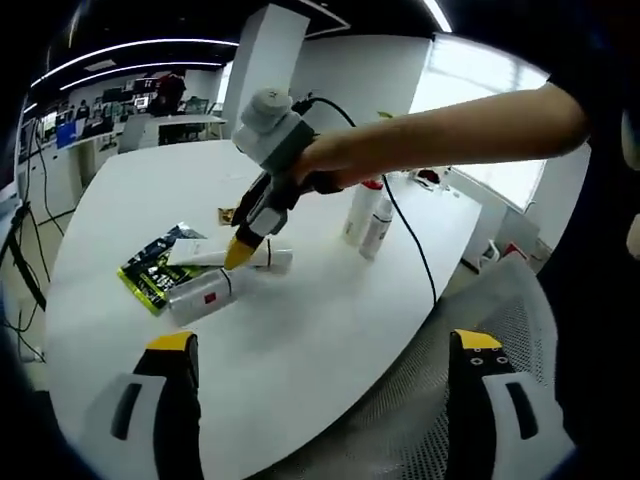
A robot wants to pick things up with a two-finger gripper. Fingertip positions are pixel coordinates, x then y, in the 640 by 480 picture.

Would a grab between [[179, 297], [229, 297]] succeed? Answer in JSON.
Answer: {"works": false, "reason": "too_narrow"}

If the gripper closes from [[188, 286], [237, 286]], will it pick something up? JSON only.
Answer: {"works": false, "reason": "slips"}

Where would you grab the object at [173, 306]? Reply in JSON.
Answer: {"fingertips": [[202, 270], [224, 305]]}

